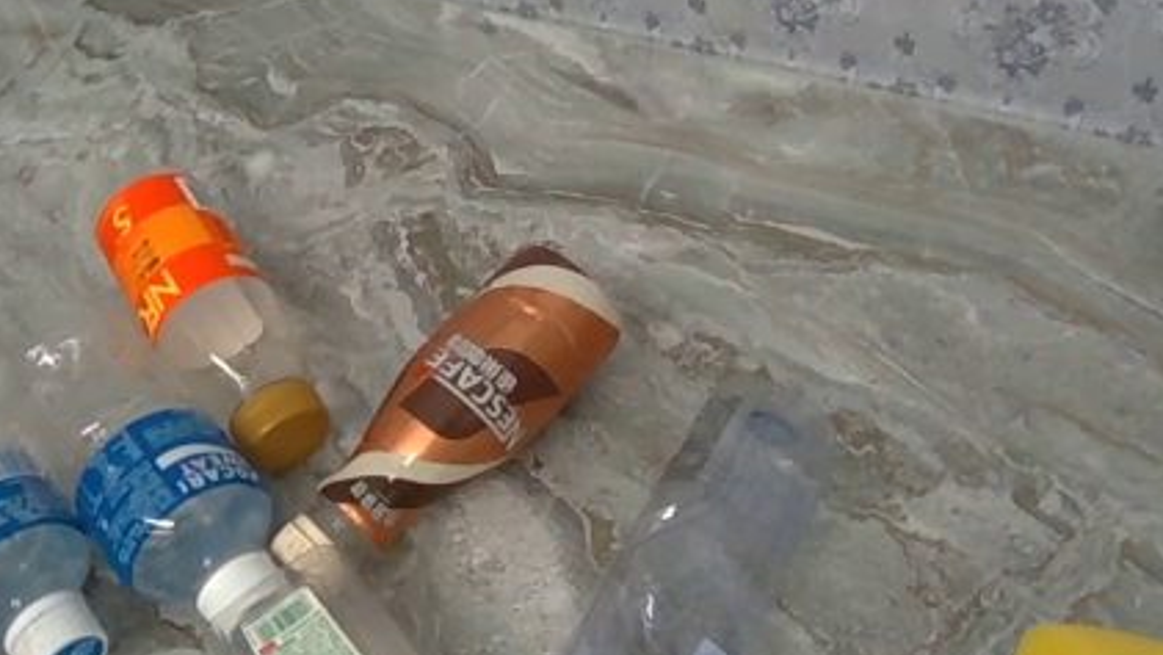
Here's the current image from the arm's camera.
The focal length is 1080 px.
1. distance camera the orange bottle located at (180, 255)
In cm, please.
47.6
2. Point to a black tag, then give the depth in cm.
Black tag not visible
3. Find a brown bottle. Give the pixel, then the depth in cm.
(476, 391), 41.8 centimeters
